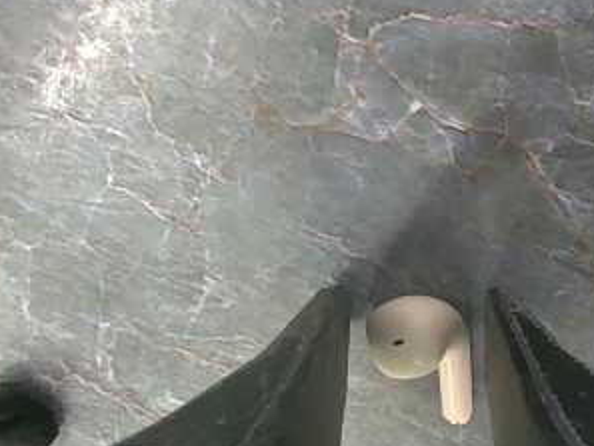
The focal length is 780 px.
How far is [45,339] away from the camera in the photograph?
0.171m

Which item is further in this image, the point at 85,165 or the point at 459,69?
the point at 85,165

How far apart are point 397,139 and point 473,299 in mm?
35

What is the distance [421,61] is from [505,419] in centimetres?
6.0

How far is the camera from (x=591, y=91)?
0.128 m

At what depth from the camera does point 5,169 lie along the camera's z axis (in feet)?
0.513

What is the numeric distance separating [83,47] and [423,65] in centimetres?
6.0

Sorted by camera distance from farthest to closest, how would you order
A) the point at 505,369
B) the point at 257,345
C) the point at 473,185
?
the point at 257,345 → the point at 473,185 → the point at 505,369

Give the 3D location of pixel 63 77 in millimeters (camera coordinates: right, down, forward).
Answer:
(-41, -26, 146)

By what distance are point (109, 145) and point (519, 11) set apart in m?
0.078

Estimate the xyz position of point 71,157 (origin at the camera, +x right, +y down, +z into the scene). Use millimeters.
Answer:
(-41, -12, 153)

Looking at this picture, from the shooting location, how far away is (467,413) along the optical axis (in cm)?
15.6

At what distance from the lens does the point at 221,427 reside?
8.8 cm

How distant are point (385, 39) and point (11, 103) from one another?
0.069 m

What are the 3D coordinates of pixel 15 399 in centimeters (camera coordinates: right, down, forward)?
(-5.8, 3.7, 17.5)

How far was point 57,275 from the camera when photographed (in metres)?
0.164

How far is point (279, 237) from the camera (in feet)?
0.496

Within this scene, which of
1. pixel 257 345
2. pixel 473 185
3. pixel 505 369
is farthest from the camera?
pixel 257 345

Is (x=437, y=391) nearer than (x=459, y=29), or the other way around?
(x=459, y=29)

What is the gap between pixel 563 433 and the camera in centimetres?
8.0

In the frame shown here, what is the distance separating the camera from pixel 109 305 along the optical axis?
0.165 m
